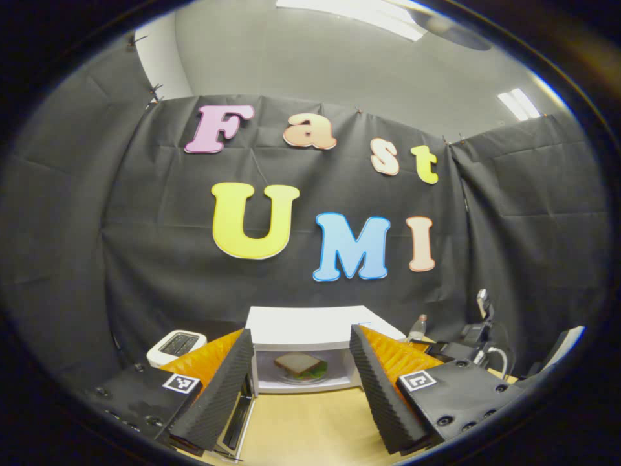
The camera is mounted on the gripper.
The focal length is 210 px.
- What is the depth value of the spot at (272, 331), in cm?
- Its depth is about 48 cm.
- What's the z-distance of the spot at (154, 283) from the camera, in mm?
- About 605 mm.
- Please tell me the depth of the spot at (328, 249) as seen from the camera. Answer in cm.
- I'd say 87 cm.
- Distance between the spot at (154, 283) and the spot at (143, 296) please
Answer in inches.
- ~4 in
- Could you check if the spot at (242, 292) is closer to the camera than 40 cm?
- No
